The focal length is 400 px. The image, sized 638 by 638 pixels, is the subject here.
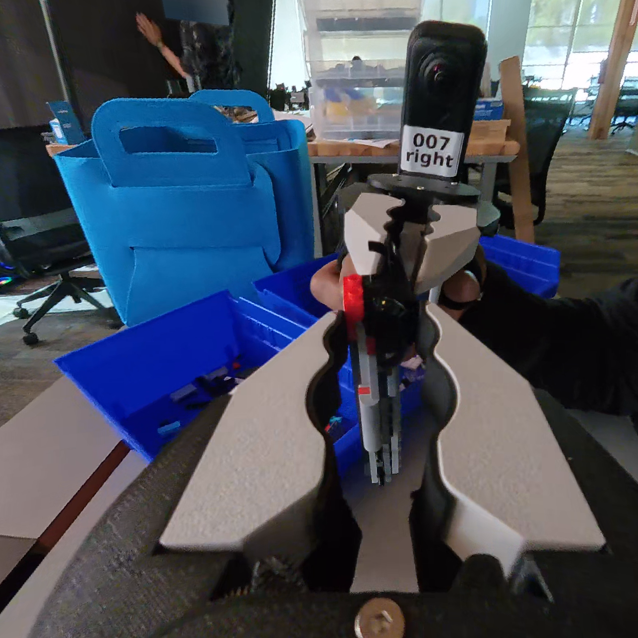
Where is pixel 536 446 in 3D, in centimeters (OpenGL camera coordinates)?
(4.3, -2.5, -7.2)

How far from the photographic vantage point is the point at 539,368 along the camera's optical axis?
0.378 meters

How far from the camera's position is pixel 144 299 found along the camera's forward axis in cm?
67.3

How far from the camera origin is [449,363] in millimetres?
98

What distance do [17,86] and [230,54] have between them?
91.8cm

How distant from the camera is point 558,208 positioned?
3.782m

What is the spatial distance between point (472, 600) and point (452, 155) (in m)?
0.269

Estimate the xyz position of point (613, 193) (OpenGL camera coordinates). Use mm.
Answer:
(3214, 1366, -4040)

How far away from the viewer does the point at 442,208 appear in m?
0.218

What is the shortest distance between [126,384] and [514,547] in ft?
1.739

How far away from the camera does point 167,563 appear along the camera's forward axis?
2.45 inches

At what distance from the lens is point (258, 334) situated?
56.1 cm

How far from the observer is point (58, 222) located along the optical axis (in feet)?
7.586

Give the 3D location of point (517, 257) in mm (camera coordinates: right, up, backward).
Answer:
(357, 110, -682)

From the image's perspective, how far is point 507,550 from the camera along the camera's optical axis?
57mm
